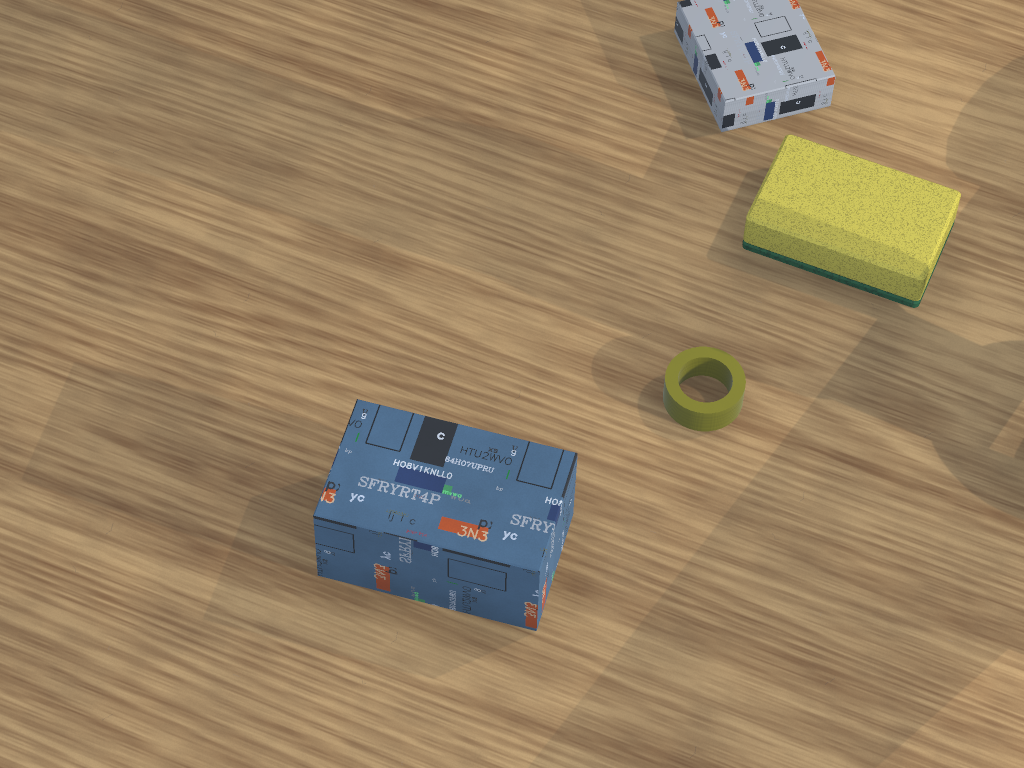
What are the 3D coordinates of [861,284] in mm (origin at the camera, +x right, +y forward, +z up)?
(211, 1650, 60)

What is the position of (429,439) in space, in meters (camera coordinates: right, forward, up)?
(-0.046, 1.509, -0.031)

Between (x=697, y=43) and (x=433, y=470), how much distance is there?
0.382 m

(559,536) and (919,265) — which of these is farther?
(919,265)

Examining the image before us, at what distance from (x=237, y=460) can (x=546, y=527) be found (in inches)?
8.09

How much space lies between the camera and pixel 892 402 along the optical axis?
1.609m

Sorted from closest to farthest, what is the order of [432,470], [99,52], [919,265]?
[432,470]
[919,265]
[99,52]

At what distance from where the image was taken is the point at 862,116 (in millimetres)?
1731

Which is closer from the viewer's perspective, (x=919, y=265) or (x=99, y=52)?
(x=919, y=265)

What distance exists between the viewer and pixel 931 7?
178.5 cm

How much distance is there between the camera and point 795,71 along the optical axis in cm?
171.2

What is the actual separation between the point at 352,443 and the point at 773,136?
0.382 meters

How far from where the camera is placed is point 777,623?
152.3cm

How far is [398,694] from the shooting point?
1494mm

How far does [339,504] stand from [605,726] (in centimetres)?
18.8

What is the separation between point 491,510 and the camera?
148.3 centimetres

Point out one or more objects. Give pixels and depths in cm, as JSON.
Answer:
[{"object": "sponge", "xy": [851, 220], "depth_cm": 164.5}]

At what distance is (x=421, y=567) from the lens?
58.81 inches
